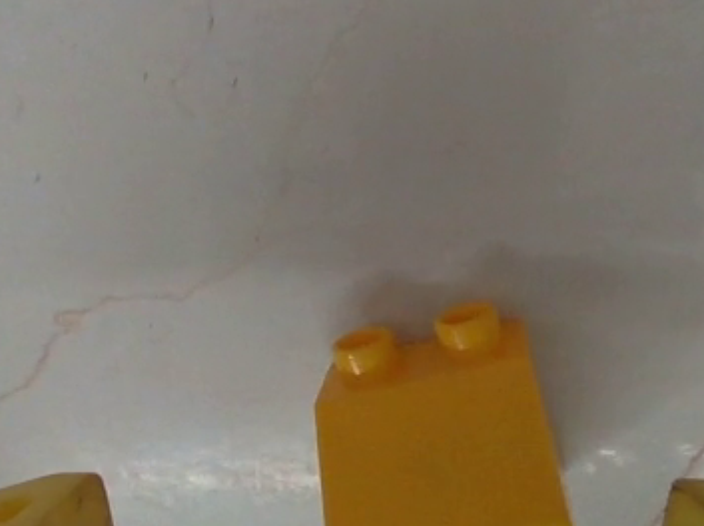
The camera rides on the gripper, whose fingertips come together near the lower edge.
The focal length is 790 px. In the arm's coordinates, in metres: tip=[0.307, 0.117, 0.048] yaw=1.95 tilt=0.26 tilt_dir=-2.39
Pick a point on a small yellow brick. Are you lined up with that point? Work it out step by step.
Small yellow brick: at (441, 485)
Where the gripper would land: (395, 474)
Gap right in the picture ≈ 0.006 m
Gap up in the picture ≈ 0.000 m
Picture right, in the arm's axes = (cos(yaw), sin(yaw)) = (cos(1.95), sin(1.95)) = (-0.370, 0.929)
Picture up, in the arm's axes = (-sin(yaw), cos(yaw)) = (-0.929, -0.370)
Move = gap right × picture right + gap up × picture up = 0.006 × (-0.370, 0.929) + 0.000 × (-0.929, -0.370) = (-0.002, 0.006) m
New position = tip + move = (0.307, 0.117) + (-0.002, 0.006) = (0.305, 0.123) m
Length of the move = √((-0.002)² + 0.006²) = 0.006 m
Lined up (within 0.02 m)? 0.006 < 0.02, so yes
